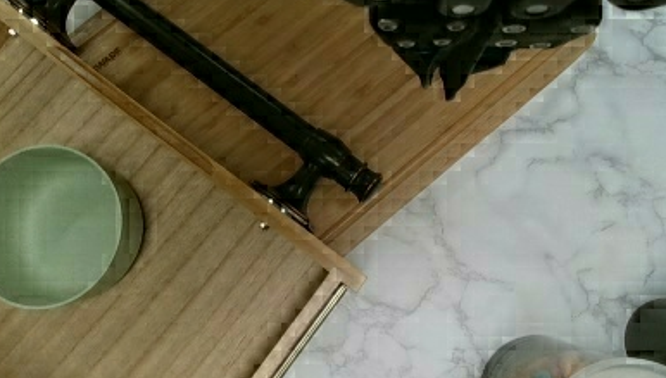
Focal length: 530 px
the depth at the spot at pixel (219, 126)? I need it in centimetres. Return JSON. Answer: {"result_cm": 44.4}
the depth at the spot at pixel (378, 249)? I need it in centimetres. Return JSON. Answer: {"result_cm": 44.6}
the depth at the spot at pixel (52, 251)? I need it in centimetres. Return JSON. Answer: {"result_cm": 41.4}
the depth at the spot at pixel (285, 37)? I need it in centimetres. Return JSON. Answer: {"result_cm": 45.4}
